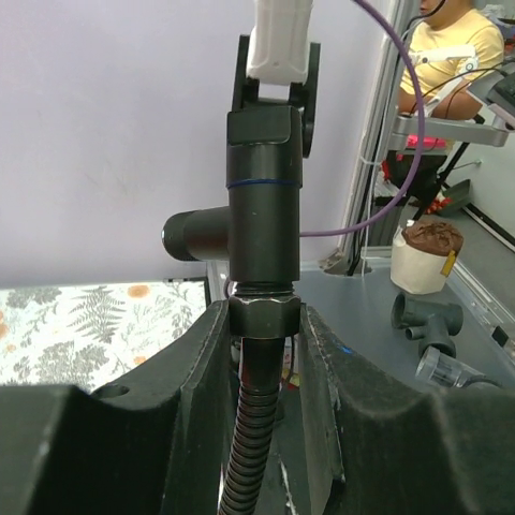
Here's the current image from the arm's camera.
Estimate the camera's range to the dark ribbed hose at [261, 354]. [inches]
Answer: Roughly 5 in from the viewpoint.
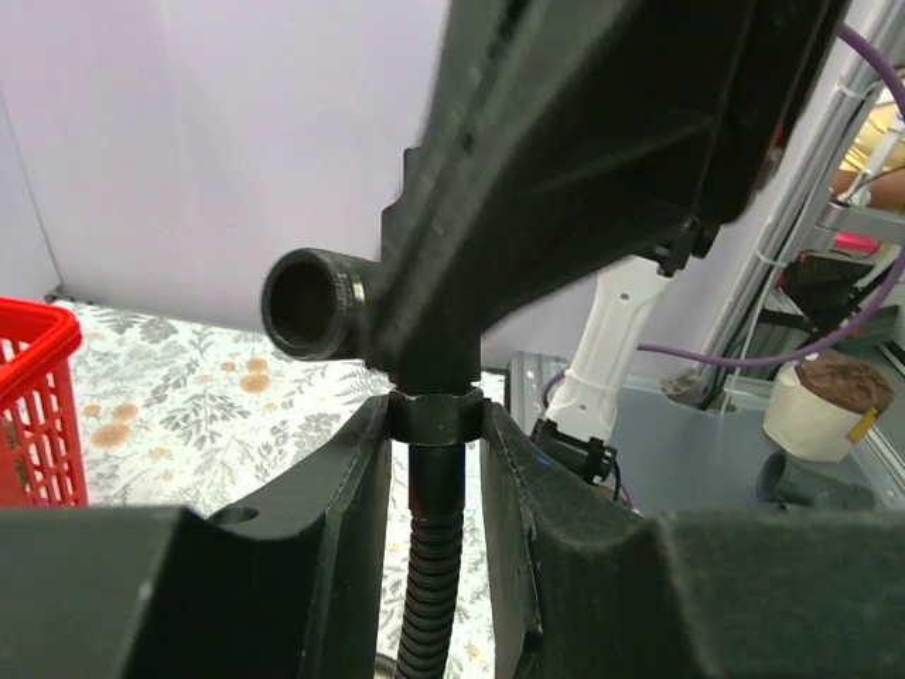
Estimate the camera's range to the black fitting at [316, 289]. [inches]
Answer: Roughly 4 in from the viewpoint.
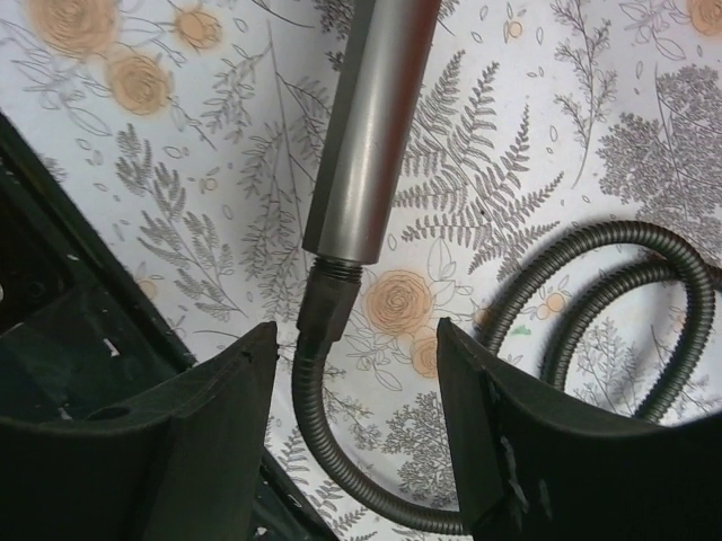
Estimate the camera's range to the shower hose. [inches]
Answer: Roughly 10 in from the viewpoint.
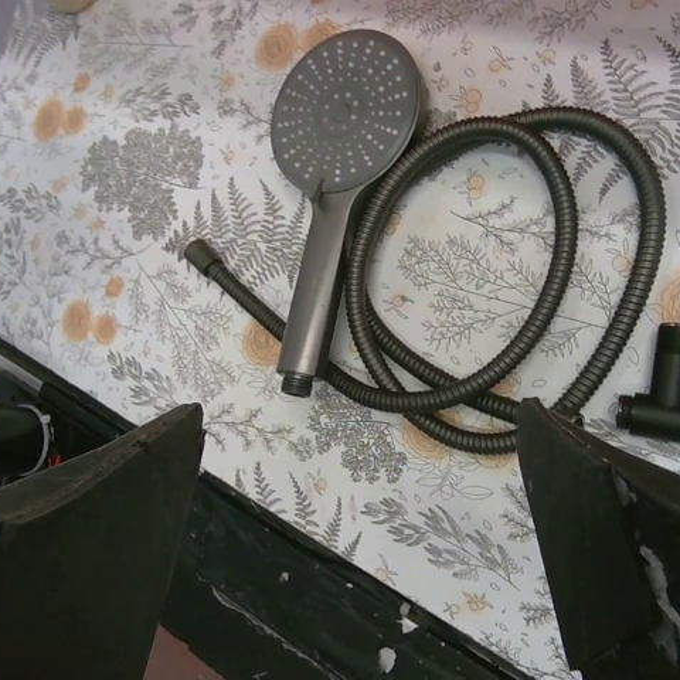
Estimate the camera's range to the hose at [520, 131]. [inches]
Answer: Roughly 13 in from the viewpoint.
